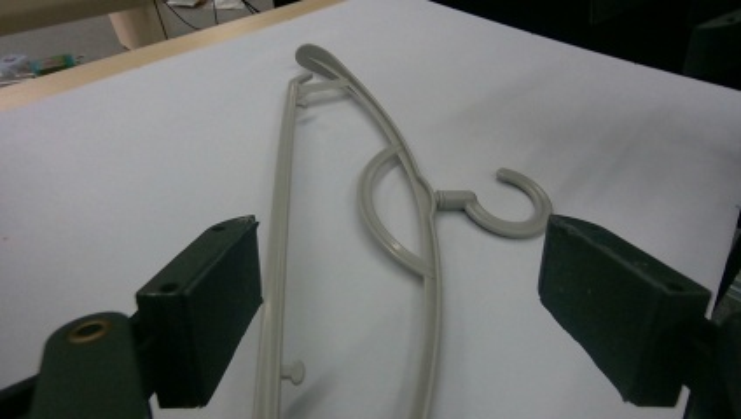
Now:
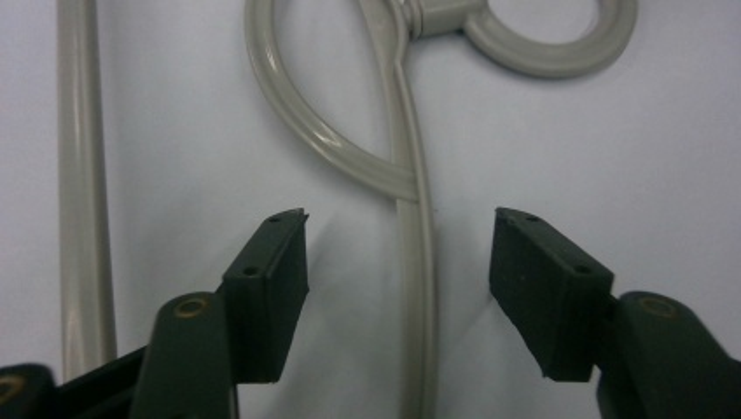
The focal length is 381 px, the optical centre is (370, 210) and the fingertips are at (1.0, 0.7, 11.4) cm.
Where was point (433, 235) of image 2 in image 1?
[442, 301]
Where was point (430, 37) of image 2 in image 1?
[447, 210]
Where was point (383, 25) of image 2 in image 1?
[424, 200]
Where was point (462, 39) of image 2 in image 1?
[464, 214]
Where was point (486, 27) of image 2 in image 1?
[476, 209]
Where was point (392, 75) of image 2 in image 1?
[427, 221]
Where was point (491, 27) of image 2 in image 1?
[479, 210]
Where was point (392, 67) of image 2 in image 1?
[427, 217]
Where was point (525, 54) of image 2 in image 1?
[497, 225]
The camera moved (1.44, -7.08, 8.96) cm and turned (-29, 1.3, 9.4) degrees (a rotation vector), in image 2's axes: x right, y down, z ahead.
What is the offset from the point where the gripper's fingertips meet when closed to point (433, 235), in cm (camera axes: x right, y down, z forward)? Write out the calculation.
In image 1: (442, 301)
Lens distortion: small
Corrected for the turn = (442, 301) rotated by (29, -1.3, -9.4) degrees = (432, 92)
Shift in y = 92 - 235 = -143 px
Pixels from centre = 92 - 210 = -118 px
Depth = (focal length * move down - pixels from centre * move ahead) / shift = (381 * (-7.08) - (-118) * 8.96) / (-143) = (-2697.48 - (-1057.28)) / (-143) = -1640.2 / (-143) = 11.5 cm
Right of the camera = (x - centre x) * depth / focal length = (433 - 370) * 11.5 / 381 = 1.9 cm
Down from the camera = (y - centre y) * depth / focal length = (235 - 210) * 11.5 / 381 = 0.8 cm
Offset = (right, down, depth) - fingertips = (1.9, 0.8, 11.5) - (1.0, 0.7, 11.4) = (0.9, 0.1, 0.1) cm
Between the fingers? yes
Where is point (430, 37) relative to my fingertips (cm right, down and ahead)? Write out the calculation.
In image 1: (447, 210)
Lens distortion: small
Corrected for the turn = (447, 210) rotated by (29, -1.3, -9.4) degrees = (430, -15)
Shift in y = -15 - 37 = -52 px
Pixels from centre = -15 - 210 = -225 px
Depth = (focal length * move down - pixels from centre * move ahead) / shift = (381 * (-7.08) - (-225) * 8.96) / (-52) = (-2697.48 - (-2016)) / (-52) = -681.48 / (-52) = 13.1 cm
Right of the camera = (x - centre x) * depth / focal length = (430 - 370) * 13.1 / 381 = 2.1 cm
Down from the camera = (y - centre y) * depth / focal length = (37 - 210) * 13.1 / 381 = -5.9 cm
Offset = (right, down, depth) - fingertips = (2.1, -5.9, 13.1) - (1.0, 0.7, 11.4) = (1.1, -6.6, 1.7) cm
Between the fingers? no
